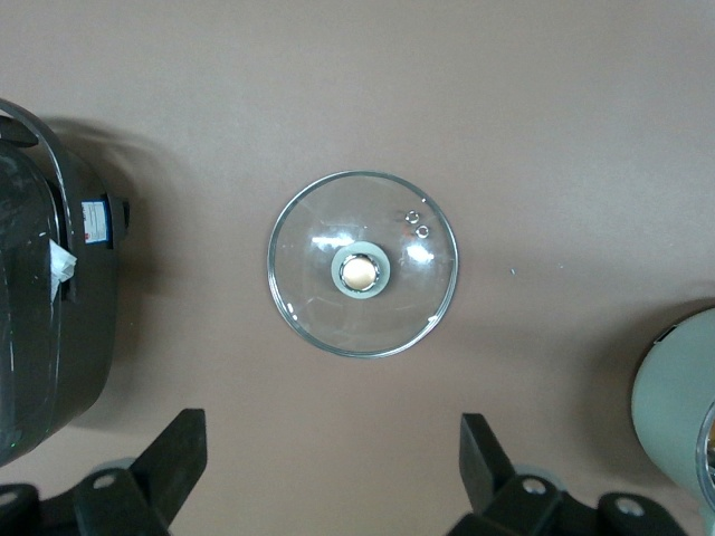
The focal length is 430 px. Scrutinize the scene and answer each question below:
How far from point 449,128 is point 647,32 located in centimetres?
24.7

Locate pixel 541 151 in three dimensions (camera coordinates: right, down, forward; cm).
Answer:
(21.8, -14.7, 52.2)

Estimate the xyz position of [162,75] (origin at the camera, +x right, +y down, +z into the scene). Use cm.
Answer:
(-24.4, -24.3, 52.9)

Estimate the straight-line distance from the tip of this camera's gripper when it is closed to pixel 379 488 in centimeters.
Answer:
50.8

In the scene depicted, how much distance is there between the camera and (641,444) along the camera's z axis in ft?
1.801

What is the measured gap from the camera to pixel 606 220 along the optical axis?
0.532 m

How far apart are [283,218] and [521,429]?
1.390ft

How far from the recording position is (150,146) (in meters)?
0.544

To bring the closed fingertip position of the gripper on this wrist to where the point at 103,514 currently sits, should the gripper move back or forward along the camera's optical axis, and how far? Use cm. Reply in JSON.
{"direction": "back", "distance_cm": 7.4}

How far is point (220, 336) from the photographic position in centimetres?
58.3

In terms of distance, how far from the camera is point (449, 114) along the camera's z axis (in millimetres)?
520

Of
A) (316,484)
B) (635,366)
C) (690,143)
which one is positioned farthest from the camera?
(316,484)

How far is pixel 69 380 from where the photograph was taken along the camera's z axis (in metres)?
0.462

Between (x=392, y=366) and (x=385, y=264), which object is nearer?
(x=385, y=264)

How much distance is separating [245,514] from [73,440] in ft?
0.889

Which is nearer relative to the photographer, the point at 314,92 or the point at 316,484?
the point at 314,92

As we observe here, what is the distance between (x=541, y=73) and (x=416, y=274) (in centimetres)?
28.1

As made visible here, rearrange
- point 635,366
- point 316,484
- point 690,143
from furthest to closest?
1. point 316,484
2. point 635,366
3. point 690,143

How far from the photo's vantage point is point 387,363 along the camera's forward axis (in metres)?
0.577

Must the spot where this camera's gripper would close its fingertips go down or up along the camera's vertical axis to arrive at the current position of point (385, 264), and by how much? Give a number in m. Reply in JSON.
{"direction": "up", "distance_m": 0.073}

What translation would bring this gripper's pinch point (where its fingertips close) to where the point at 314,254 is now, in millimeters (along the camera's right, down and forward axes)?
(-49, -86, 393)

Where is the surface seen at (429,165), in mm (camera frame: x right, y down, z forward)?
(84, -132, 532)

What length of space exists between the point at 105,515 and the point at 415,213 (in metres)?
0.481

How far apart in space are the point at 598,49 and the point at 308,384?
0.547 metres

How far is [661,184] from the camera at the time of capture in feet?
1.710

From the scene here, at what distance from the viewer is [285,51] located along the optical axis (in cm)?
51.8

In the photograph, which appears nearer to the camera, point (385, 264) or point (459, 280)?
point (385, 264)
